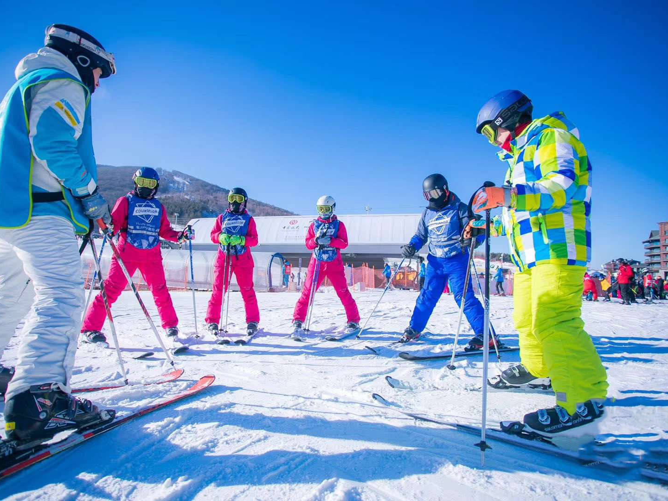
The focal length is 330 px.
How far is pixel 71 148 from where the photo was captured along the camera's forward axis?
1.78m

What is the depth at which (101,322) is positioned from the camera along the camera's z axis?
397 cm

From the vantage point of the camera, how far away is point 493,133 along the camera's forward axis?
8.13 feet

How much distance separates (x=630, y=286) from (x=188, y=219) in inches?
1779

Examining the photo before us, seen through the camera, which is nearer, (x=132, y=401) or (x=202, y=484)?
(x=202, y=484)

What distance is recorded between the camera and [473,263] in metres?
3.73

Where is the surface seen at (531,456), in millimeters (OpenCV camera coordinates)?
(956, 1000, 1621)

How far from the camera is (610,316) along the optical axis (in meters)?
7.64

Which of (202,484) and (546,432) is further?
(546,432)

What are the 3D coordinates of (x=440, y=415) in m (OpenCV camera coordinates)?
(0.67, 1.03, 2.08)

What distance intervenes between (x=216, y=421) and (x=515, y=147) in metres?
2.64

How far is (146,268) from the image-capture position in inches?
167

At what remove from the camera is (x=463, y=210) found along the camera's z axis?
169 inches

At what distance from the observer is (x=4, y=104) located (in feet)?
5.73

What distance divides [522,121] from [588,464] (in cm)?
209

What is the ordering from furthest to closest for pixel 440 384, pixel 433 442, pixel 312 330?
pixel 312 330 > pixel 440 384 > pixel 433 442

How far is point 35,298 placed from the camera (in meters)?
1.74

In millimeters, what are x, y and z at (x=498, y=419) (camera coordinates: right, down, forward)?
(1030, 1061, 2094)

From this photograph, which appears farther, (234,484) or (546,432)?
(546,432)

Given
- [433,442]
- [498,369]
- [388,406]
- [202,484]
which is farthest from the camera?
[498,369]

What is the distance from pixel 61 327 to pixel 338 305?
7428 mm

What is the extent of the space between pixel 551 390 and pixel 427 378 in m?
0.95

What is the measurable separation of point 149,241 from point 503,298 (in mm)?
14546
